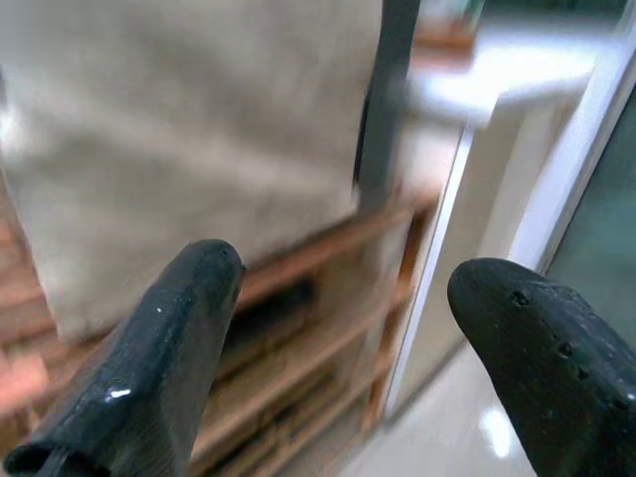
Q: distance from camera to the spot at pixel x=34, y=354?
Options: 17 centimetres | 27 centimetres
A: 27 centimetres
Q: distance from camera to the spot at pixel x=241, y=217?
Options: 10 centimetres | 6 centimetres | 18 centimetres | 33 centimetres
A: 33 centimetres
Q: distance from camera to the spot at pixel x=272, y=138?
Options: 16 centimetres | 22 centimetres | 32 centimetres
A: 32 centimetres
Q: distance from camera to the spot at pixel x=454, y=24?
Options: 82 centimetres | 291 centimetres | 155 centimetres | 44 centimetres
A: 82 centimetres
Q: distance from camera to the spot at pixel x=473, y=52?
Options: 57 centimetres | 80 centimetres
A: 80 centimetres
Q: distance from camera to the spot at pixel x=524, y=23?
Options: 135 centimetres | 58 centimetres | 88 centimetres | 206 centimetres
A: 88 centimetres
